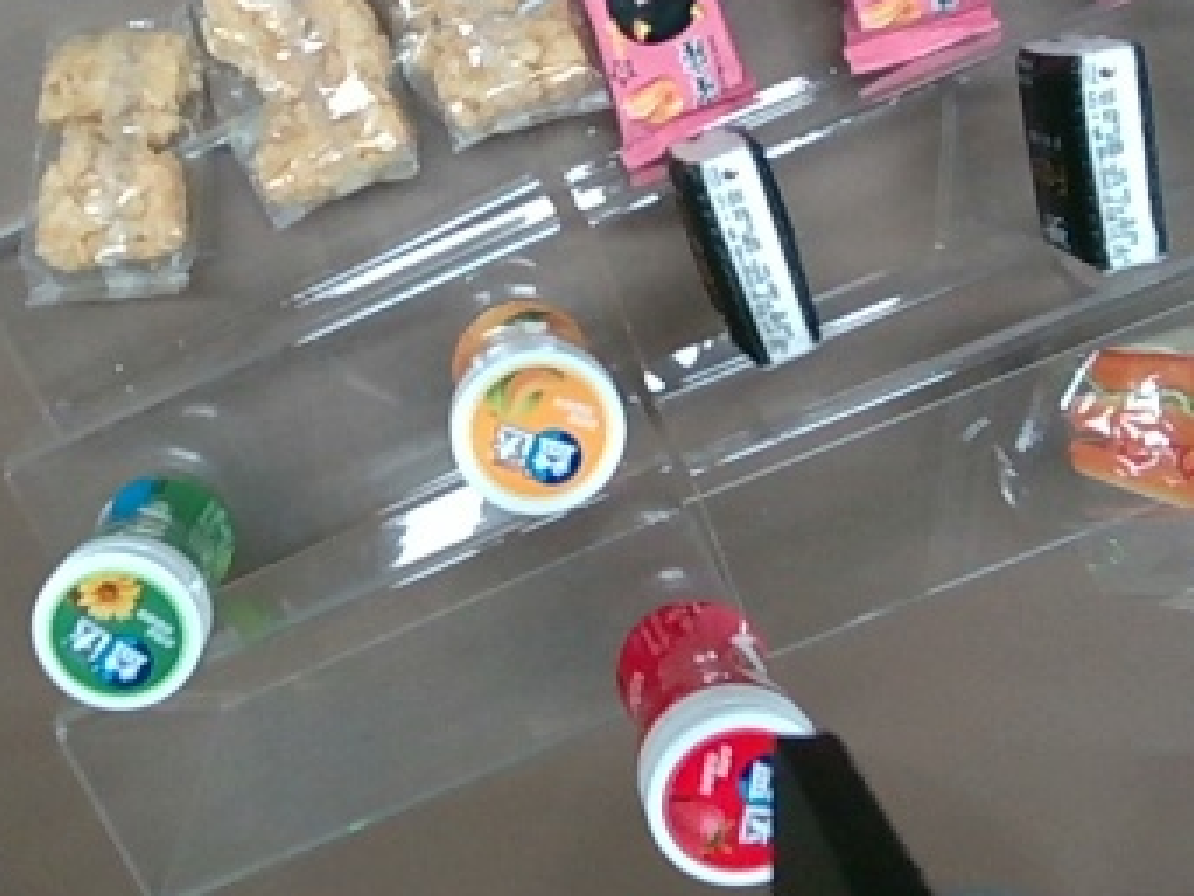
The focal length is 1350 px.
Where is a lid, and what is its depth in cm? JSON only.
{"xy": [120, 617], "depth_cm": 43.3}
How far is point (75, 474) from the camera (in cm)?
60.0
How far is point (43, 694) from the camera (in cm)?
61.8
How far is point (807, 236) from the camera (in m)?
0.580
